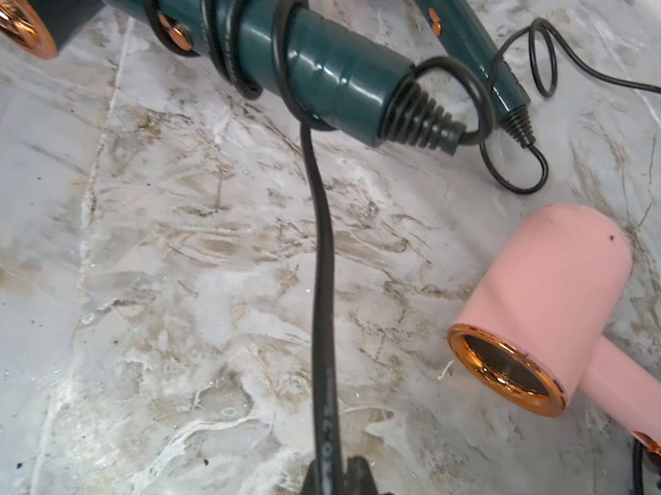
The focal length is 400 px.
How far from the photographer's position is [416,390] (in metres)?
0.270

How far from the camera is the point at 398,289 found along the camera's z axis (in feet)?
0.963

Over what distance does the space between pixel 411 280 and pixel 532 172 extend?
143 mm

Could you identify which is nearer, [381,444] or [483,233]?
[381,444]

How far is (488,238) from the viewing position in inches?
12.26

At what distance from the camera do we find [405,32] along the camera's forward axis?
0.379 m

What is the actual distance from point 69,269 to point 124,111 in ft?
0.423

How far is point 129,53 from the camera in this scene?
35.2 cm

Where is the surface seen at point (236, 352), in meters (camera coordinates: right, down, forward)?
(-0.064, 0.067, 0.273)

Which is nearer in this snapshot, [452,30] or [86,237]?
[86,237]

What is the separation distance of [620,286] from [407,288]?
5.16 inches

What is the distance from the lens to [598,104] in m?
0.362

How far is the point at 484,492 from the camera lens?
252 millimetres

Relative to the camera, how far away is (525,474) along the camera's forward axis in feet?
0.841

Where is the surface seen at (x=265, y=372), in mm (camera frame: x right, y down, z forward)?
(-43, 79, 270)

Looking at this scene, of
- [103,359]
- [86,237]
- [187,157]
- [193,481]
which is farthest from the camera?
[187,157]

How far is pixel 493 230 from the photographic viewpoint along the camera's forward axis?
1.030 ft

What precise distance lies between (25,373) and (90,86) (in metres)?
0.216

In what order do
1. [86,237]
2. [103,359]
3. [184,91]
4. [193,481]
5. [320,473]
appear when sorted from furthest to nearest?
1. [184,91]
2. [86,237]
3. [103,359]
4. [193,481]
5. [320,473]

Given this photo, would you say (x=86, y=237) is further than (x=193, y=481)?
Yes

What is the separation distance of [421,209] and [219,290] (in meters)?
0.165

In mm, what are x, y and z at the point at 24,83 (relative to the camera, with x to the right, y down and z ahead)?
(-252, -126, 336)

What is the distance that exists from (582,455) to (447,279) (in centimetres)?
14.0
